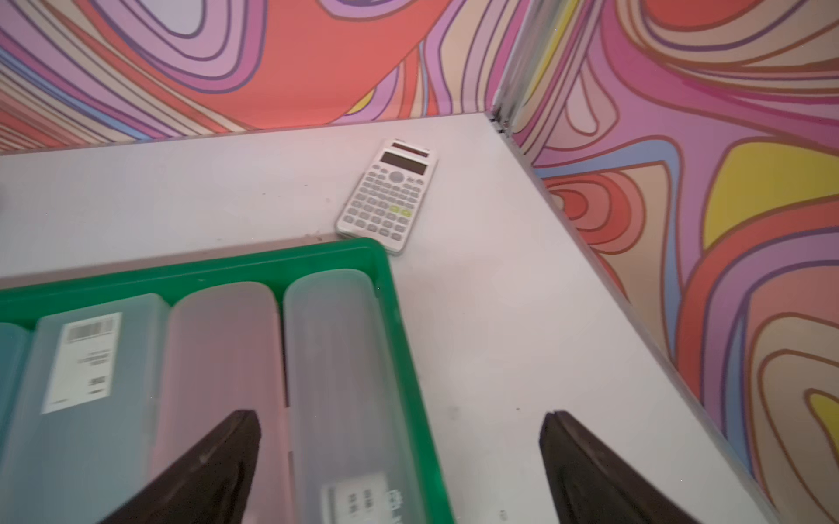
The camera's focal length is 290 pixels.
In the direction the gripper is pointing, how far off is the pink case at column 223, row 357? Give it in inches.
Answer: 3.8 in
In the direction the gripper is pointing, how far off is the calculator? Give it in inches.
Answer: 10.4 in
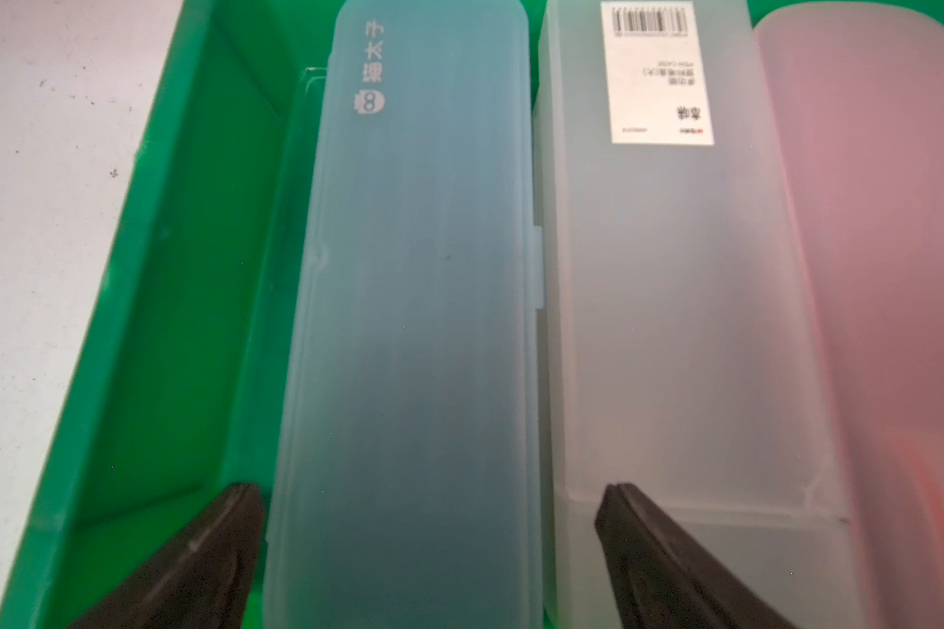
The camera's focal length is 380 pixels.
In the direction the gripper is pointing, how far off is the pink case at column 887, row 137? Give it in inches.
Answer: 3.2 in
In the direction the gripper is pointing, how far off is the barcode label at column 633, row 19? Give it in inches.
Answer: 4.0 in
